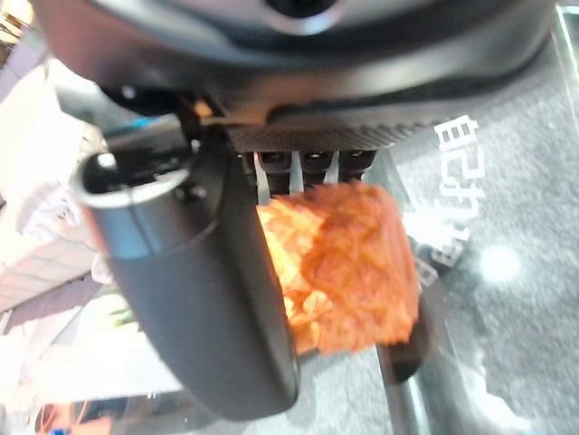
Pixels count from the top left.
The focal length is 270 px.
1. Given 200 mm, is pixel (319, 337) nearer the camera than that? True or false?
True
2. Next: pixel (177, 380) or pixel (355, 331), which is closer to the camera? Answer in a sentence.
That would be pixel (177, 380).
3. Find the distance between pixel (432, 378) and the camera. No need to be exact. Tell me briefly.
Looks like 150 mm.
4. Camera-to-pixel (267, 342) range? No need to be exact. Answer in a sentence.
It's roughly 69 mm from the lens.
